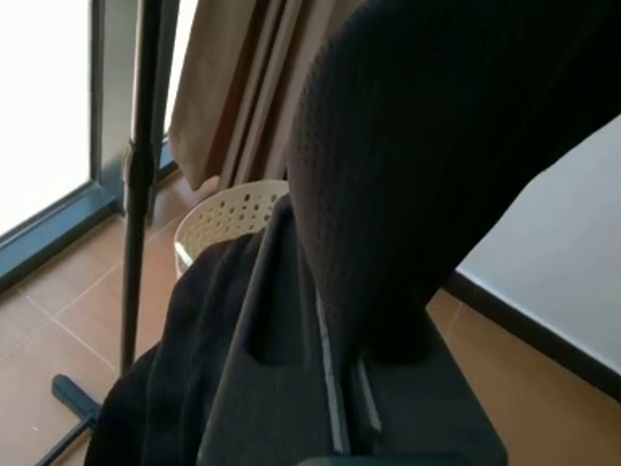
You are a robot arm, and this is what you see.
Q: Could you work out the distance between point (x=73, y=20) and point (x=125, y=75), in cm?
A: 15.4
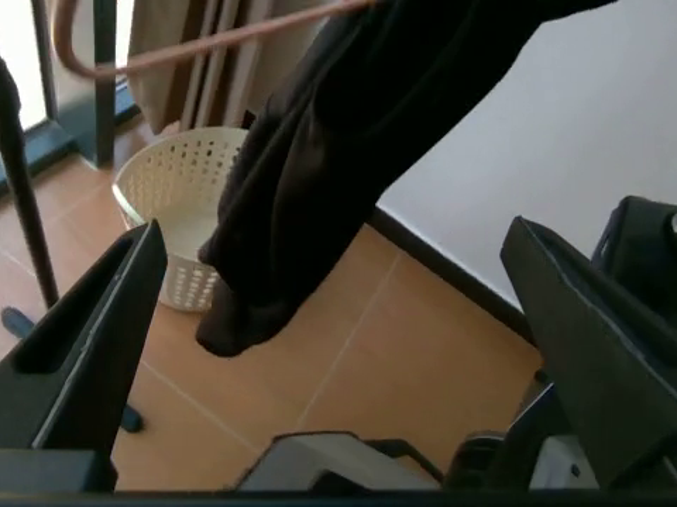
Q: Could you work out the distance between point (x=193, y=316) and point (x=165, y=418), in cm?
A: 26.3
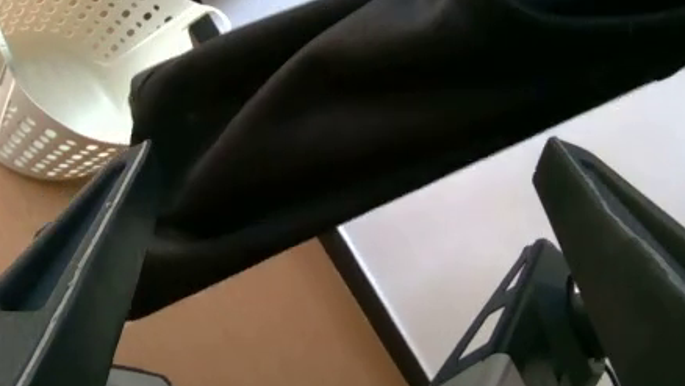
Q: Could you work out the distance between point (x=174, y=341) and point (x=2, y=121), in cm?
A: 58.7
